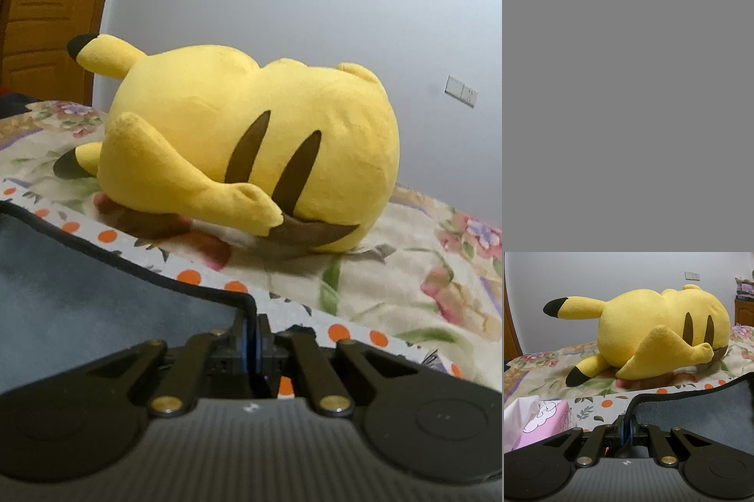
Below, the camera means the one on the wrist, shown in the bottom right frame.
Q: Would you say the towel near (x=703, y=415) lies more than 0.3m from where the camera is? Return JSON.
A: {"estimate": false}
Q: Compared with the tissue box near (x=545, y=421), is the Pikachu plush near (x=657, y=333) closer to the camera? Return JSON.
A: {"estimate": false}
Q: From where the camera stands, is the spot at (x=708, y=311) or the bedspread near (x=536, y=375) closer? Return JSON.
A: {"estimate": "spot at (x=708, y=311)"}
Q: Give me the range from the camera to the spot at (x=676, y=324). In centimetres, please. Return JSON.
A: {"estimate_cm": 30.3}
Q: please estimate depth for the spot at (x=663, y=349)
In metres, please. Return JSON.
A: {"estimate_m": 0.243}
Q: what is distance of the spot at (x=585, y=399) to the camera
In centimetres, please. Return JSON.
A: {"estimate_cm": 27.2}
